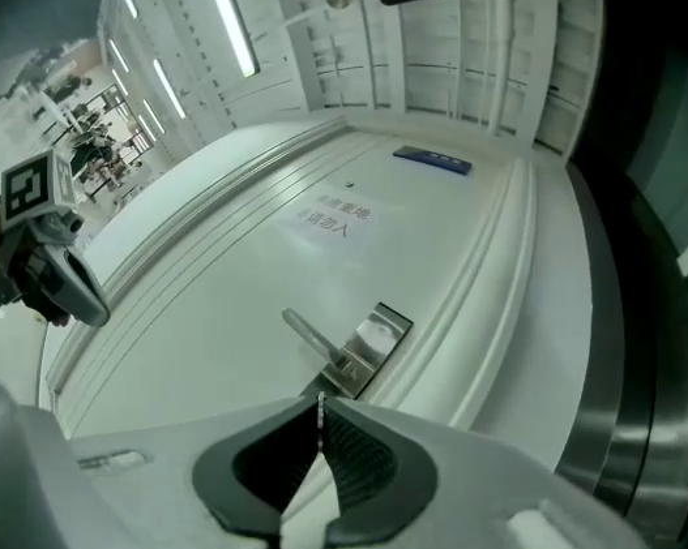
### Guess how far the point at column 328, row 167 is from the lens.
72.2 centimeters

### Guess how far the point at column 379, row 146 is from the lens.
80.1 centimeters

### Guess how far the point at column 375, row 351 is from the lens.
28.9 centimeters

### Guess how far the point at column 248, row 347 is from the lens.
32.2 centimeters

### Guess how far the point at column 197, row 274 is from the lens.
46.7 centimeters

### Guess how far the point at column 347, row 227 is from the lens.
48.3 centimeters

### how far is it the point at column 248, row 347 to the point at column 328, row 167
69.1 centimeters

